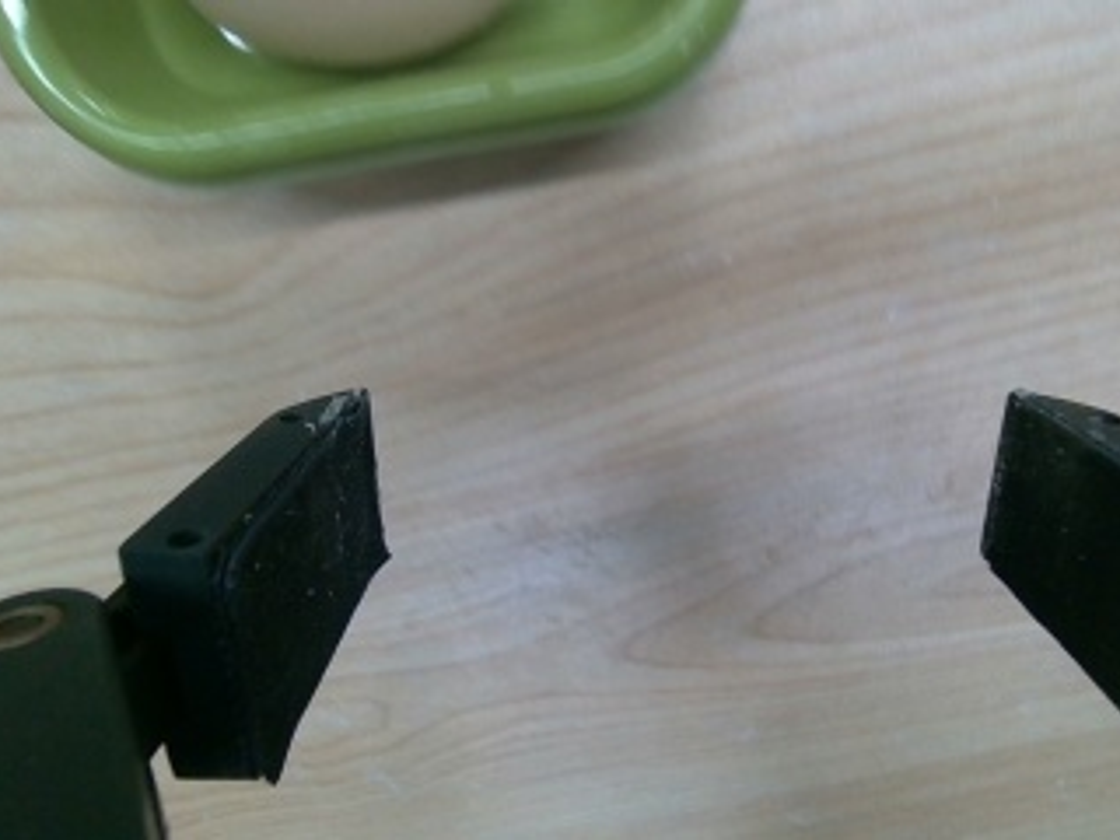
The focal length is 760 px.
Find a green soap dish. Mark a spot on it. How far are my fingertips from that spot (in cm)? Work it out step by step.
Where the fingertips would meet: pixel (673, 433), depth ≈ 11.2 cm
Green soap dish: pixel (190, 110), depth ≈ 9.4 cm
Forward = object depth − fingertip depth = 9.4 − 11.2 = -1.8 cm
Right of the fingertips ≈ -6.2 cm
Down from the fingertips ≈ -4.1 cm
Total distance = √(forward² + right² + down²) = √((-1.8)² + (-6.2)² + (-4.1)²) = 7.6 cm
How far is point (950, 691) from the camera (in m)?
0.168
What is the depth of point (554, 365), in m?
0.142
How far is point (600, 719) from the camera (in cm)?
16.8
